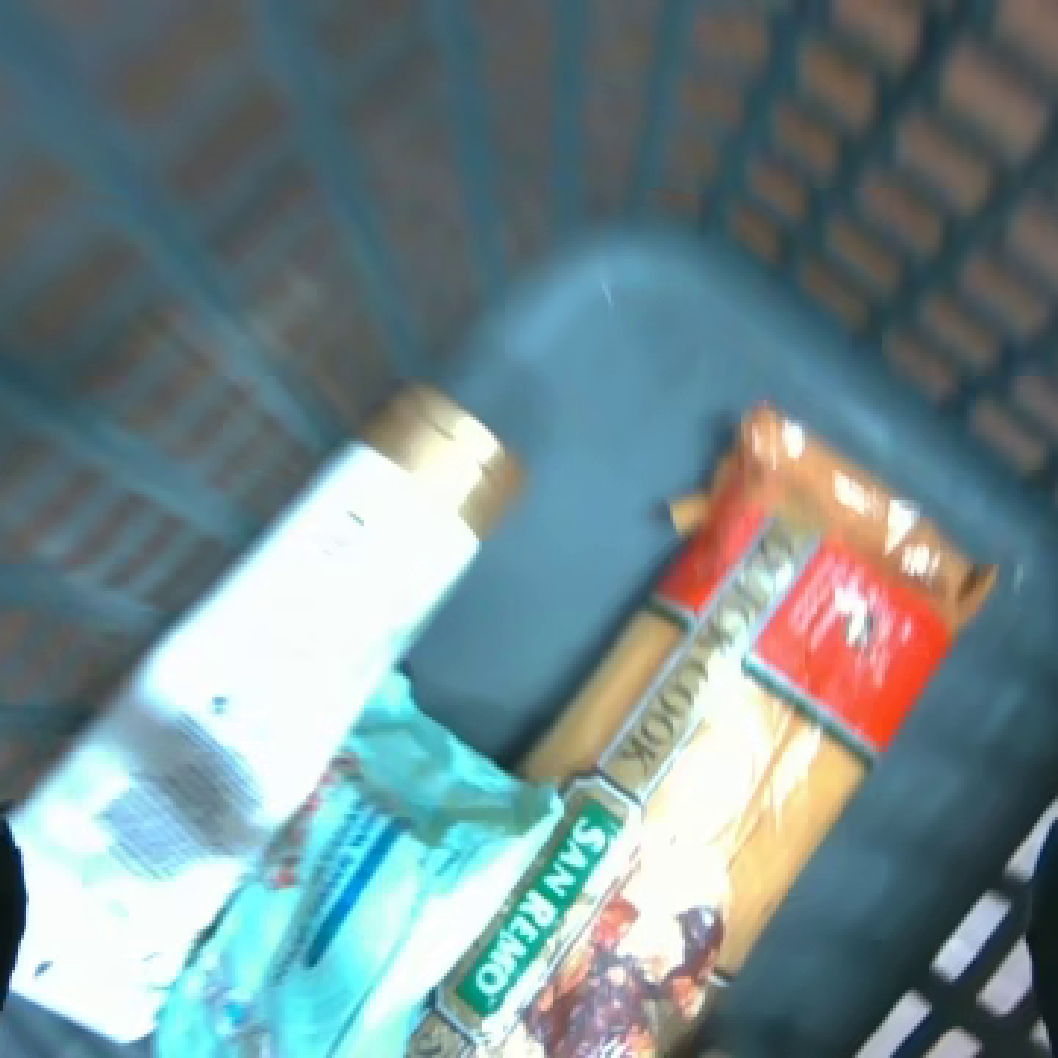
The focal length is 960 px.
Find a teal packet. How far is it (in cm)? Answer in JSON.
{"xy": [377, 886], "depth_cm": 26.4}
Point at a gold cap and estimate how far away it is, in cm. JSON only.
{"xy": [424, 430], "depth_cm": 29.9}
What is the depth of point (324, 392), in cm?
26.0
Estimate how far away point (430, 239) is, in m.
0.245
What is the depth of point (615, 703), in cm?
28.5
